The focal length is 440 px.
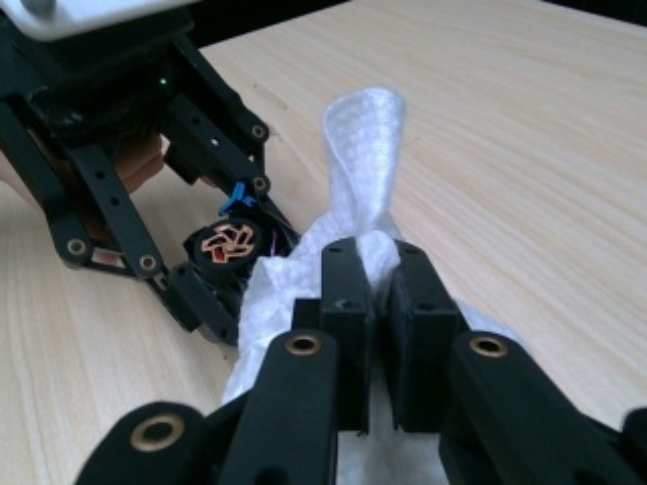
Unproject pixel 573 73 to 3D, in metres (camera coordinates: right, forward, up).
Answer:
(0.194, 0.339, 0.131)

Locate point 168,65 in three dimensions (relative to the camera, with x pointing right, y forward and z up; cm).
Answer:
(-5.8, 16.3, 6.6)

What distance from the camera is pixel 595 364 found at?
17.1cm

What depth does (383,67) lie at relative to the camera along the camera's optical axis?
0.377 metres

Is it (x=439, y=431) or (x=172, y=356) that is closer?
(x=439, y=431)

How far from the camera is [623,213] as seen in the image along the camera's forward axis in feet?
0.745

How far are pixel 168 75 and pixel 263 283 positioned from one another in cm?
9.5

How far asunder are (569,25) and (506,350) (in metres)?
0.451

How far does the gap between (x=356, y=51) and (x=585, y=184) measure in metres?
0.247

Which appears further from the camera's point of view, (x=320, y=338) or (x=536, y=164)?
(x=536, y=164)

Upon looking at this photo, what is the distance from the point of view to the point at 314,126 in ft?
1.046

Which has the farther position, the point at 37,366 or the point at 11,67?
the point at 37,366

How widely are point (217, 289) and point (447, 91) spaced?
0.258 m

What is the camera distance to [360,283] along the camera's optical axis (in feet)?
0.272

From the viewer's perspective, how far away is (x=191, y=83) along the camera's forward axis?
17.3 centimetres

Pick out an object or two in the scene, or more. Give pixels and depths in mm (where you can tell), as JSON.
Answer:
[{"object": "crumpled white wipe", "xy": [362, 152]}, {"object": "wheel", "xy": [227, 243], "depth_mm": 158}]

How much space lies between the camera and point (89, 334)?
206 millimetres

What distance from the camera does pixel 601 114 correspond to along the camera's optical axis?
0.965ft
